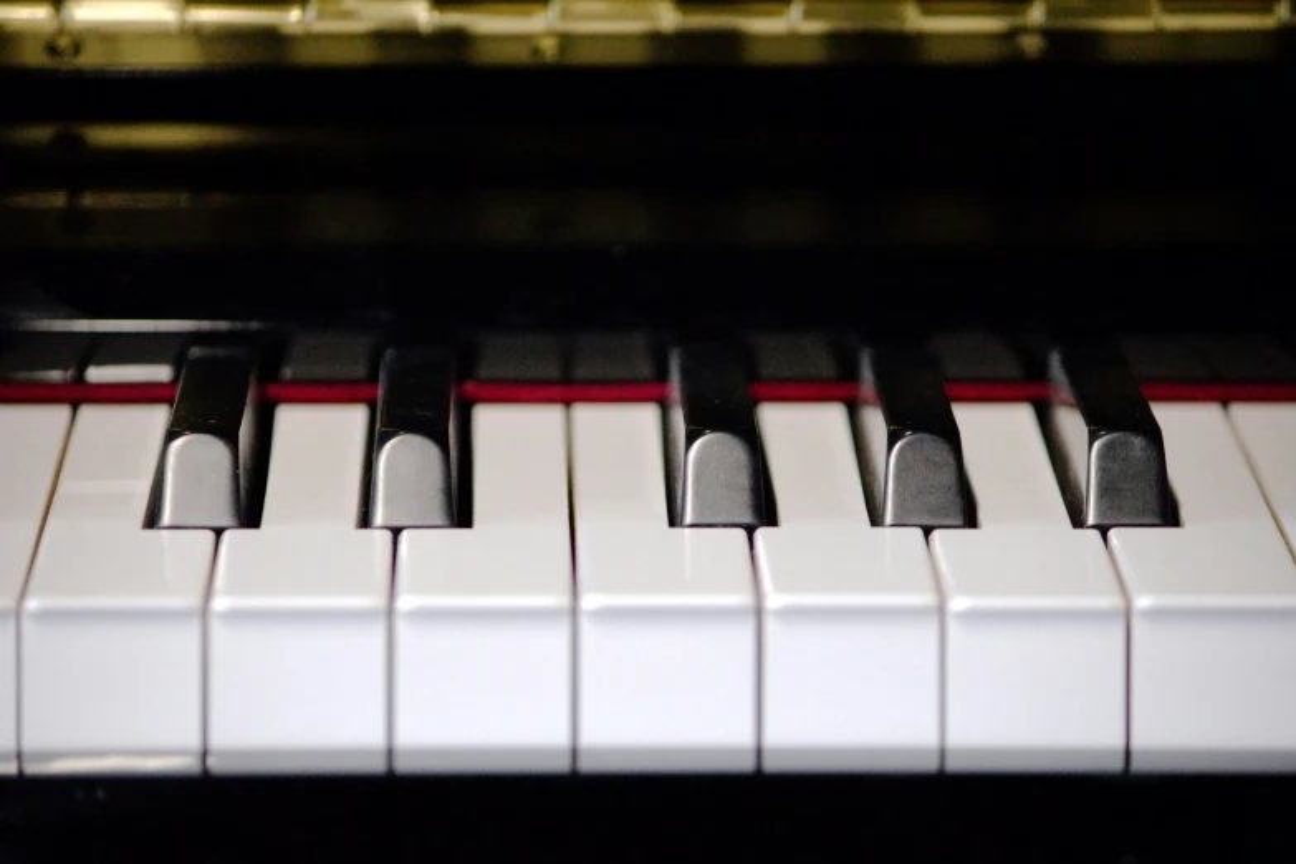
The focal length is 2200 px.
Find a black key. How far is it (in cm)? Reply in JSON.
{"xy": [714, 441], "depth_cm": 30.0}
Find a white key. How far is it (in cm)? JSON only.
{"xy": [492, 611], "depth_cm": 28.4}
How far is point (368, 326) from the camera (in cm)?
31.9
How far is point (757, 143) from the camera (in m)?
0.321
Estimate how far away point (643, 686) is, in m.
0.287
